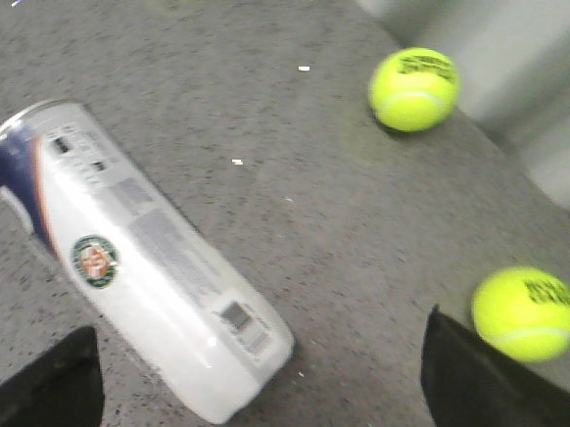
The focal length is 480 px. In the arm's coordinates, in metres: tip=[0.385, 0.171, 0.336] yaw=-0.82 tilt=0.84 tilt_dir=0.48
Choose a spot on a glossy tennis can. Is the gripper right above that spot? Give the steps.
Glossy tennis can: at (183, 308)
Where the gripper would land: (168, 417)
Gap right in the picture ≈ -0.002 m
Gap up in the picture ≈ 0.049 m
Picture right, in the arm's axes = (cos(yaw), sin(yaw)) = (cos(-0.82), sin(-0.82)) = (0.682, -0.731)
Picture up, in the arm's axes = (-sin(yaw), cos(yaw)) = (0.731, 0.682)
Move = gap right · picture right + gap up · picture up = -0.002 · (0.682, -0.731) + 0.049 · (0.731, 0.682) = (0.034, 0.035) m
Target = tip + move = (0.385, 0.171) + (0.034, 0.035) = (0.419, 0.206) m
Length of the move = √(0.034² + 0.035²) = 0.049 m
Lined up (within 0.02 m)? 0.049 ≥ 0.02, so no
